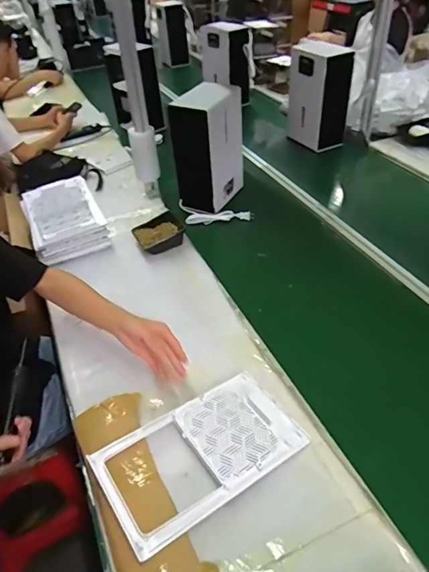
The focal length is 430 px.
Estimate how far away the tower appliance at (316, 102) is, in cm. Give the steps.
Edges: (324, 42), (309, 149)
Physical span ≈ 42.5 cm
Apparent span = √((324 - 309)² + (149 - 42)²) = 108 px
Distance = focal length × physical span / apparent span = 430 × 42.5 / 108 = 169.2 cm
